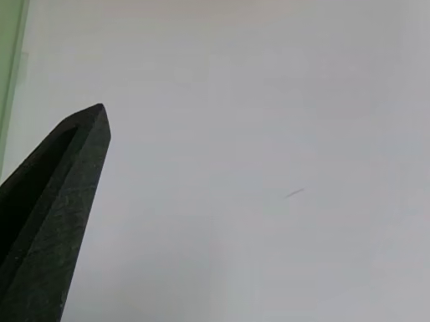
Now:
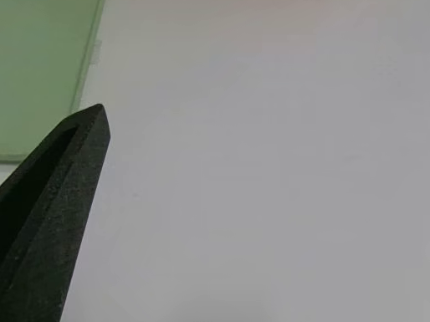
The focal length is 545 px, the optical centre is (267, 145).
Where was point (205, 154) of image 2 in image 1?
[147, 192]
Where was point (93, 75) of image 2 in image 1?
[19, 98]
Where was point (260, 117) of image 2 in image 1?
[205, 144]
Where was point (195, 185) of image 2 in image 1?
[137, 230]
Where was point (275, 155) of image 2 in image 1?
[221, 190]
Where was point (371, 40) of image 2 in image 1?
[323, 43]
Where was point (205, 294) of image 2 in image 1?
out of view
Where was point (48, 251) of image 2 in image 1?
on the gripper
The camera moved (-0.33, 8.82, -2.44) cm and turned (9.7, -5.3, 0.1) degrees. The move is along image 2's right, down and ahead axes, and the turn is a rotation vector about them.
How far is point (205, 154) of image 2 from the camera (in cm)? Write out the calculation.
In image 1: (147, 192)
Lens distortion: small
Without the rotation = (147, 192) rotated by (-9.7, 5.3, -0.1) degrees = (197, 286)
Disparity in y = 286 - 154 = 132 px
Pixels from centre = 286 - 145 = 141 px
Depth = (focal length × move down - pixels from centre × move ahead) / disparity = (545 × 8.82 - 141 × (-2.44)) / 132 = (4806.9 - (-344.04)) / 132 = 5150.94 / 132 = 39.0 cm
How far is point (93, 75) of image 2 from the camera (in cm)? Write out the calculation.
In image 1: (19, 98)
Lens distortion: small
Without the rotation = (19, 98) rotated by (-9.7, 5.3, -0.1) degrees = (78, 191)
Disparity in y = 191 - 75 = 116 px
Pixels from centre = 191 - 145 = 46 px
Depth = (focal length × move down - pixels from centre × move ahead) / disparity = (545 × 8.82 - 46 × (-2.44)) / 116 = (4806.9 - (-112.24)) / 116 = 4919.14 / 116 = 42.4 cm
